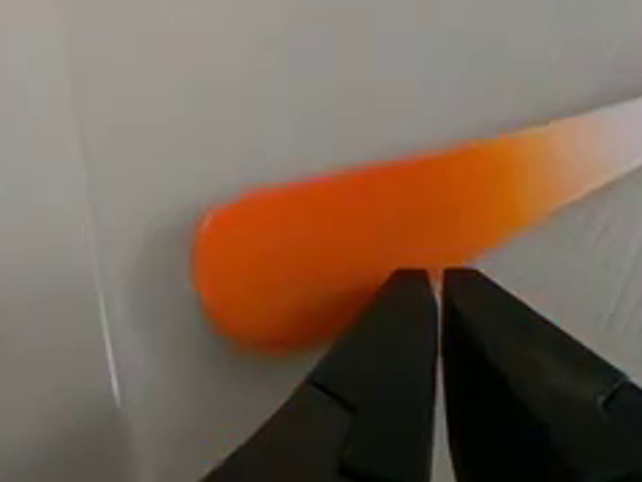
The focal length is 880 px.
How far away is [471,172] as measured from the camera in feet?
0.393

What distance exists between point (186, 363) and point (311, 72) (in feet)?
0.143

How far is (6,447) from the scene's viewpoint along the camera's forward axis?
0.377ft

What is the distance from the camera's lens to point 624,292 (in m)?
0.121

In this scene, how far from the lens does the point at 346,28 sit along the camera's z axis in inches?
5.03

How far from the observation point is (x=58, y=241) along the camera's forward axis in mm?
121

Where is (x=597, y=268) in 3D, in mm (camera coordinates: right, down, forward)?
(38, 4, 121)

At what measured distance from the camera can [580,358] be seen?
3.18 inches

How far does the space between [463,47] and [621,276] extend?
0.039 m

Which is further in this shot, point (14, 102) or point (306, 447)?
point (14, 102)

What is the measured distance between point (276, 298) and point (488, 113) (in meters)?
0.040

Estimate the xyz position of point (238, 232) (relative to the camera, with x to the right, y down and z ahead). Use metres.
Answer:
(-0.011, -0.001, 0.118)

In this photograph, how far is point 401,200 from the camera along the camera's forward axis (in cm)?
11.9

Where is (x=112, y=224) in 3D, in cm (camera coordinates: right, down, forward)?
(-2.8, -0.2, 12.2)

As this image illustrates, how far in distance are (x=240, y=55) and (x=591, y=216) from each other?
54 mm

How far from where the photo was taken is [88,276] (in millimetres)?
120

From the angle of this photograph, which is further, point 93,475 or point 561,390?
point 93,475

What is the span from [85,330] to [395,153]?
1.87 inches

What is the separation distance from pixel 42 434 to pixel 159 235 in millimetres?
29

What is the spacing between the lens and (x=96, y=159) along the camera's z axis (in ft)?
0.404

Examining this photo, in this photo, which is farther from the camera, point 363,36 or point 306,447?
point 363,36
